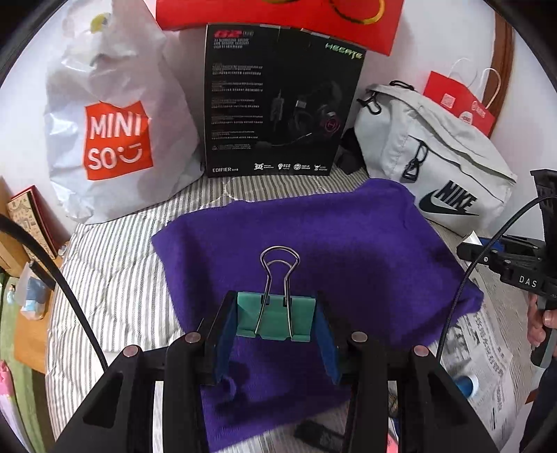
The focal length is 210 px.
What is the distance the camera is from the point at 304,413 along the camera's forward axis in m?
0.134

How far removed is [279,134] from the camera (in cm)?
27.9

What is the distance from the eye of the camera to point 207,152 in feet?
0.906

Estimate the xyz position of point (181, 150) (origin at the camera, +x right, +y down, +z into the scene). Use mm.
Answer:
(-119, -117, 236)

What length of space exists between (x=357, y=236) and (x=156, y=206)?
0.913 feet

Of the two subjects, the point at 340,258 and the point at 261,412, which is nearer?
the point at 261,412

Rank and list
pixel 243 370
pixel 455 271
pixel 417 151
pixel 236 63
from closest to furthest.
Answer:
pixel 243 370 → pixel 236 63 → pixel 455 271 → pixel 417 151

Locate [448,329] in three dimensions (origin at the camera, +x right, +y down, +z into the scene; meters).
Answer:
(0.221, 0.111, 0.189)

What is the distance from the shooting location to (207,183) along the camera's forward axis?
306 millimetres

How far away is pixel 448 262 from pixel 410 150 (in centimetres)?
17.5

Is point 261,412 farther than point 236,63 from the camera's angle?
No

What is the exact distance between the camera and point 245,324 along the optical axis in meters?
0.108

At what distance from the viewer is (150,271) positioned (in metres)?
0.205

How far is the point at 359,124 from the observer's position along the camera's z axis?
32.4 centimetres

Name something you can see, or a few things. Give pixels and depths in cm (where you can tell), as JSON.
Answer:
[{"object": "blue-and-white bottle", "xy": [465, 383]}, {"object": "purple fleece cloth", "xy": [313, 251], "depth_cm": 24.1}, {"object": "black cardboard headset box", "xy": [279, 105], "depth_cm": 24.2}, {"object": "grey-and-white striped bed cover", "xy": [115, 279], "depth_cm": 19.1}, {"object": "orange logo panel", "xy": [115, 139], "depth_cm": 14.8}, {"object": "black swoosh logo", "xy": [430, 205], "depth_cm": 29.2}]

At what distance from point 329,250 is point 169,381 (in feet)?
0.722

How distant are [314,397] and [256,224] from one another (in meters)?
0.185

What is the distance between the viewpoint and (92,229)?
8.89 inches
